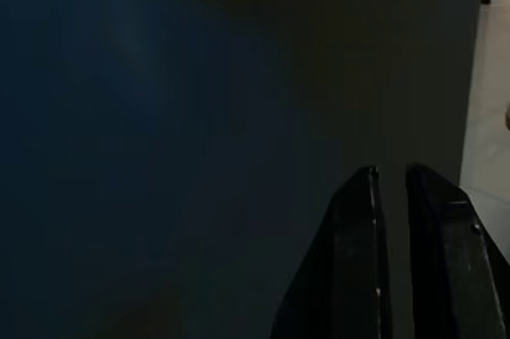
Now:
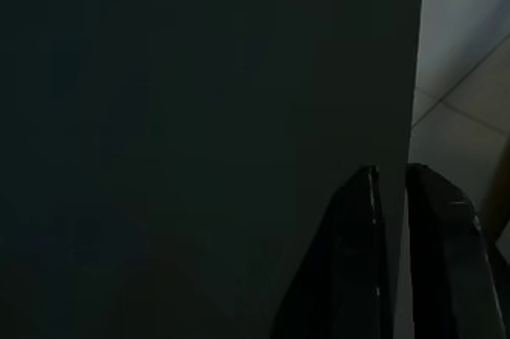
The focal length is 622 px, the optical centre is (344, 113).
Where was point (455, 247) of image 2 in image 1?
on the gripper
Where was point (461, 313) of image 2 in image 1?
on the gripper
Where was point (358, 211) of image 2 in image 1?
on the gripper
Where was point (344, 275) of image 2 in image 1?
on the gripper
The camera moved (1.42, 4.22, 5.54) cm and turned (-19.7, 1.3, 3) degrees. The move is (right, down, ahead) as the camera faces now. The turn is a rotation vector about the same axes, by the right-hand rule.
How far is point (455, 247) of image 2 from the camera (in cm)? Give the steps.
Match in image 1: it moves with the camera, so can't triangulate
Estimated depth ≈ 8.3 cm
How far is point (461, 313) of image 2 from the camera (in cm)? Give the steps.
Match in image 1: it moves with the camera, so can't triangulate
Estimated depth ≈ 7.3 cm
